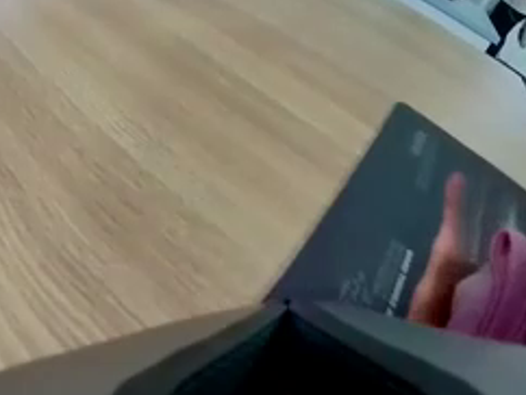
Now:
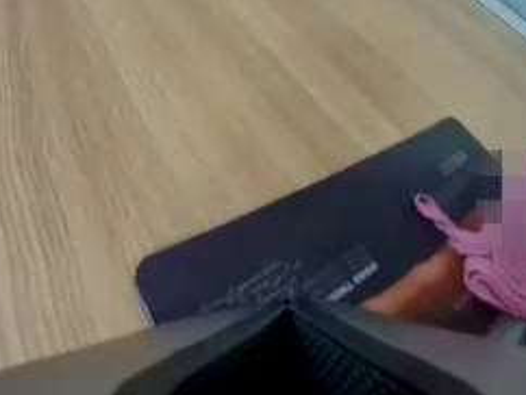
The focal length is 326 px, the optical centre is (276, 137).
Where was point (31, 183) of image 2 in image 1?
[74, 289]
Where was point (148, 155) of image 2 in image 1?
[182, 215]
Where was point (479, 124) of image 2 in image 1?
[425, 105]
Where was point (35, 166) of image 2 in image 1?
[67, 267]
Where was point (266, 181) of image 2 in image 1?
[294, 206]
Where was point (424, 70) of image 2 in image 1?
[362, 63]
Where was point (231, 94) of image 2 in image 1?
[224, 129]
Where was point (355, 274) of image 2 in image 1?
[395, 262]
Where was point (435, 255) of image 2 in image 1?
[438, 224]
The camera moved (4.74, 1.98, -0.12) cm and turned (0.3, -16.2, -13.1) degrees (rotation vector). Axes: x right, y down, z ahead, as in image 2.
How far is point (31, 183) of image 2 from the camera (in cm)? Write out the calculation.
Same point in image 1: (74, 289)
Lens distortion: too large to triangulate
Estimated depth ≈ 11.0 cm
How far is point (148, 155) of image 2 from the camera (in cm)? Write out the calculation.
Same point in image 1: (182, 215)
Lens distortion: small
Corrected for the turn = (182, 215) rotated by (-0.3, 16.2, 13.1) degrees = (261, 201)
Disparity in x = 261 − 148 = 113 px
Pixels from centre = 261 − 276 = -15 px
Depth = (focal length × move right − pixels from centre × move ahead) / disparity = (326 × 4.74 − (-15) × (-0.12)) / 113 = (1545.24 − 1.8) / 113 = 1543.44 / 113 = 13.7 cm
